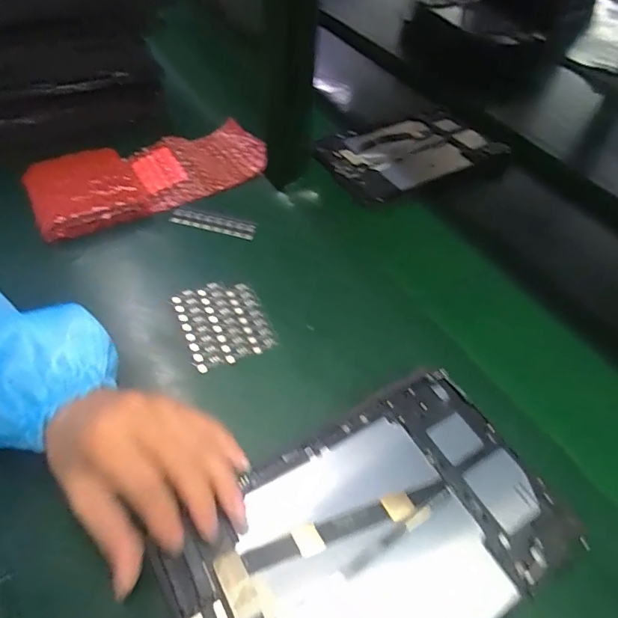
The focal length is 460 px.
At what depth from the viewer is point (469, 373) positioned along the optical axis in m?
0.404

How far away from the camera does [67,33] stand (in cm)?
52.3

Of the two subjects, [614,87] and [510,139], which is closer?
[510,139]

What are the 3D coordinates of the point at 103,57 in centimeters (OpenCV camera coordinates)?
(-24.2, -29.7, 53.9)

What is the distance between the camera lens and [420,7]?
0.899m

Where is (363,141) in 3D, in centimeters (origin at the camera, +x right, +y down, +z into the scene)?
(7.3, -22.6, 61.3)

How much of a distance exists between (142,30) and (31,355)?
0.426 m

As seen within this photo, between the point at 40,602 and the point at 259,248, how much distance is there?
346mm

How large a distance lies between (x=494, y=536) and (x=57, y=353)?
305 mm

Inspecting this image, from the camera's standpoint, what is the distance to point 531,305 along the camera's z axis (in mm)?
463

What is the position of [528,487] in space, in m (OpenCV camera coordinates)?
(0.148, 0.121, 0.308)

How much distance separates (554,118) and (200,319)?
0.773 meters

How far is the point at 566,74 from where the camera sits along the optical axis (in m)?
0.849

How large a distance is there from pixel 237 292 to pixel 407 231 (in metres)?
0.208

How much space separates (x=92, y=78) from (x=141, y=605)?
0.556 metres

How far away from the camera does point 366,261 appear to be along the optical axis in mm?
482

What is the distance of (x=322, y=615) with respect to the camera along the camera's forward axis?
10.12 inches

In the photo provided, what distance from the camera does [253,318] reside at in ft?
1.387

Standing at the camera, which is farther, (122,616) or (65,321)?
(65,321)

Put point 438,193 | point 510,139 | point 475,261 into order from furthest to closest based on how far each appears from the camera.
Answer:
point 510,139 > point 438,193 > point 475,261

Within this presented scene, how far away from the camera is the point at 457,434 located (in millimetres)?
331

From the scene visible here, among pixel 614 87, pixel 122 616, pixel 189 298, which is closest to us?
pixel 122 616
